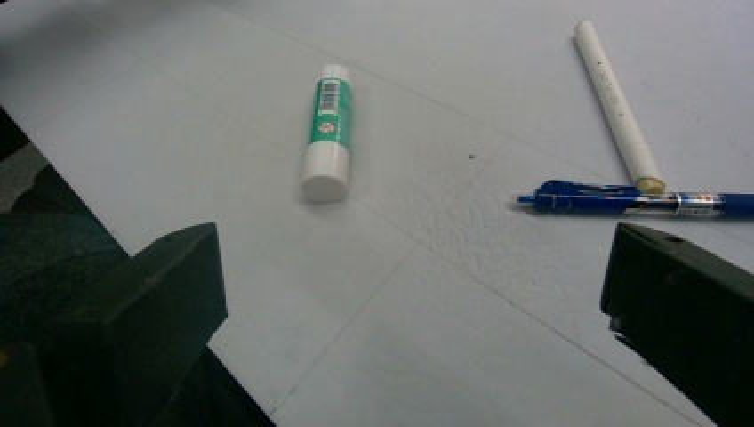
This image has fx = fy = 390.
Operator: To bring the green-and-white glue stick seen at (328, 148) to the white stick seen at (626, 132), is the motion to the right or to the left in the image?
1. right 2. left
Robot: 1
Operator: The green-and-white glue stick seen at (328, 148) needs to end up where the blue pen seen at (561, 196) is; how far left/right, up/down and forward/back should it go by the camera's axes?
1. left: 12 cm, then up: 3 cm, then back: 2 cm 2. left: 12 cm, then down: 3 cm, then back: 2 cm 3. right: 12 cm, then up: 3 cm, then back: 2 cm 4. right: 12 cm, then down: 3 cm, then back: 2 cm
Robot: 4
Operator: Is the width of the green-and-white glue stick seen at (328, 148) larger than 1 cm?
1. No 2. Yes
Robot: 2
